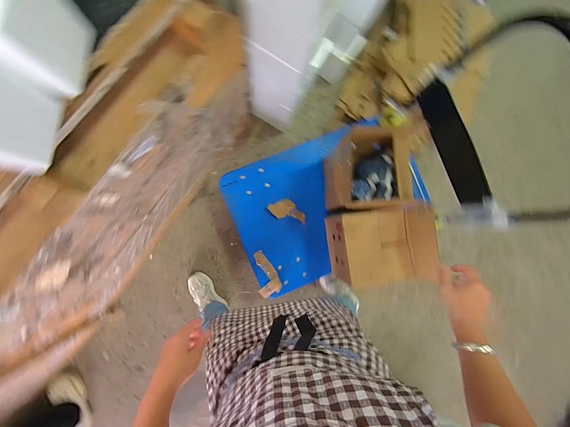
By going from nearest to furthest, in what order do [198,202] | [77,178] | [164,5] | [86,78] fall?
[86,78] < [164,5] < [77,178] < [198,202]

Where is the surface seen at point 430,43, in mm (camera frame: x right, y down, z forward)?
(659, -771, 1107)

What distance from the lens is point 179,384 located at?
40.6 cm

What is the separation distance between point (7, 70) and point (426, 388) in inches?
68.13

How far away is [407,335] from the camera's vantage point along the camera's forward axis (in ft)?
4.146

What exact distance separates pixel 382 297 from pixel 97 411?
1477 mm

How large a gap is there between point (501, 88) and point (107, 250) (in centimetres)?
202.0

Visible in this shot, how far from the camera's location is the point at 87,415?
1.120 meters

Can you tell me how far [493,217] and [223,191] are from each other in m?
0.921

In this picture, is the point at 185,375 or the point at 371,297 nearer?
the point at 185,375

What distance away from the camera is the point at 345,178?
84.5 cm

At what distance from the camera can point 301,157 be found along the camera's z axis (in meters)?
1.104

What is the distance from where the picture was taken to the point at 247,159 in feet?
4.163

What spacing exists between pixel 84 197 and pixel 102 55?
0.962 ft

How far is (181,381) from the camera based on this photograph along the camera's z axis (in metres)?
0.412

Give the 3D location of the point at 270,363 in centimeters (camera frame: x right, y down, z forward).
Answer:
(-2.3, 23.5, 38.2)

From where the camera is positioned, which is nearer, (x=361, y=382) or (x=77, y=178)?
(x=361, y=382)

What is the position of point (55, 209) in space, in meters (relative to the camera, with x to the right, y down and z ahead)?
(-0.484, -0.008, 0.517)

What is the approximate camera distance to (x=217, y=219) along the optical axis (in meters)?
1.214

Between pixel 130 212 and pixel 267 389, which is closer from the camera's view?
pixel 267 389

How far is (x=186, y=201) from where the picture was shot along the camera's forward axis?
3.896 ft

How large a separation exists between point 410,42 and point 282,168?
0.852 m

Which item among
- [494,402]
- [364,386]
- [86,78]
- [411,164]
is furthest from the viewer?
[411,164]
